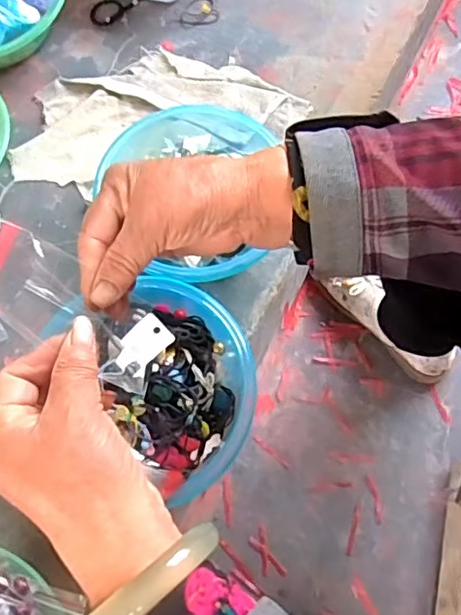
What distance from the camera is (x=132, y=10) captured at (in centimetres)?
83.3

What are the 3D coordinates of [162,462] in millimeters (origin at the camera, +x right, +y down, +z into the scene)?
(-69, 149, 578)

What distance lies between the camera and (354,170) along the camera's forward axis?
313 millimetres

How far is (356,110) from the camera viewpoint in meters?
0.783

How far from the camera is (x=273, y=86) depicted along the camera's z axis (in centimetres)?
77.3

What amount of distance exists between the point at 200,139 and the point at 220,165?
0.396 metres

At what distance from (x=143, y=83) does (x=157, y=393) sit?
0.452 meters

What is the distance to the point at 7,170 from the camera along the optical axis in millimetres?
733

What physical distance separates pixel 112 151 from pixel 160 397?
1.008 ft

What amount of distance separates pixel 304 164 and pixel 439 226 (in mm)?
81

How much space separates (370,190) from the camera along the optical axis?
31.3cm

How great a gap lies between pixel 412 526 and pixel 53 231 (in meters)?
0.585

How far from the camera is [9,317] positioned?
65.4 centimetres

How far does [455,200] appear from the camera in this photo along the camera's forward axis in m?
0.313

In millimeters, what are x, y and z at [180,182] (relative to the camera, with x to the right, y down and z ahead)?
(-28, -70, 310)

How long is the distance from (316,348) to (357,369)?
6.3 cm

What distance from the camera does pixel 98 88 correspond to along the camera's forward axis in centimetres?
77.4

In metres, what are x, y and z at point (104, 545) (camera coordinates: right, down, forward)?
(-0.055, 0.100, 0.254)
